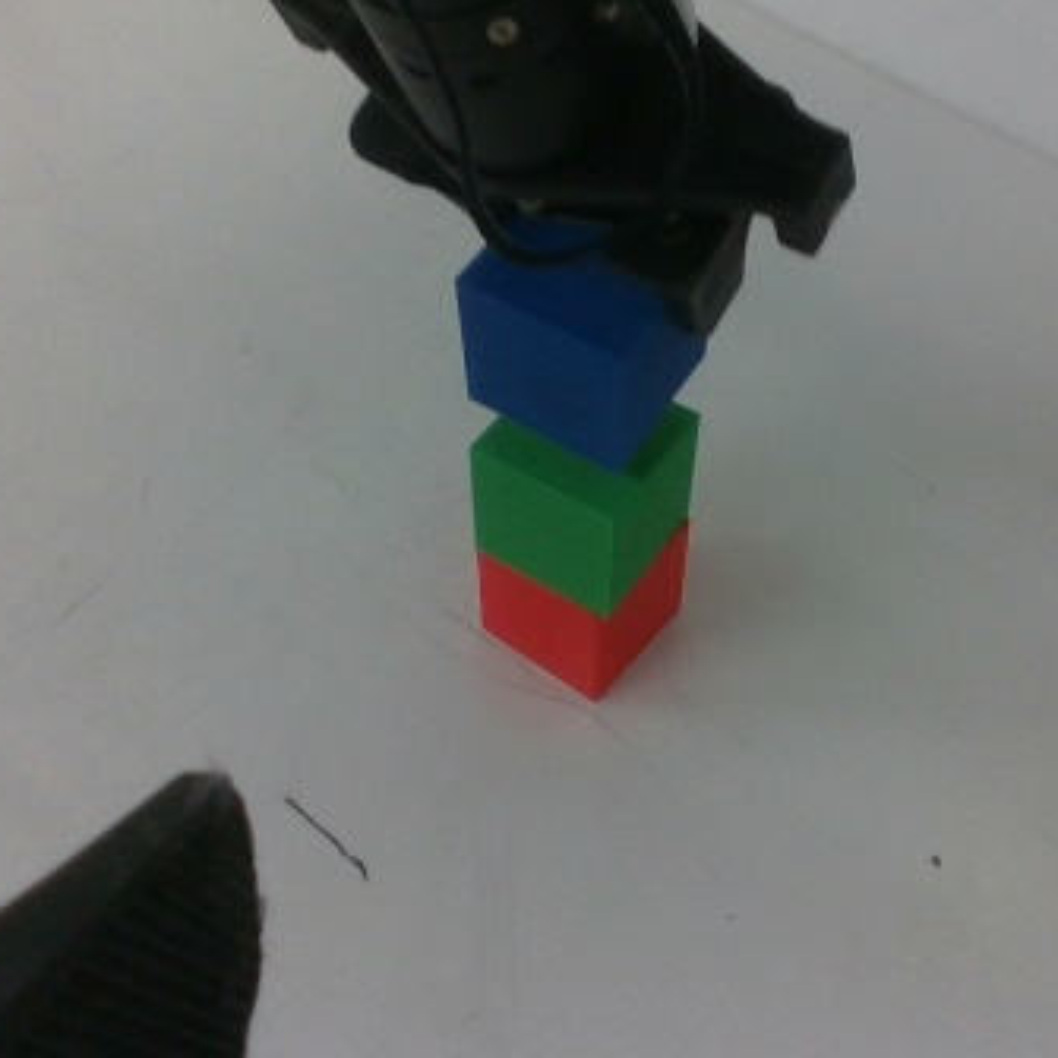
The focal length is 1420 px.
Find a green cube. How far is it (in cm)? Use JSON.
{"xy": [573, 522], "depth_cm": 41.6}
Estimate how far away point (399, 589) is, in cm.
50.2
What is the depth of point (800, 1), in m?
0.743
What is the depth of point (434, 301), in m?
0.599
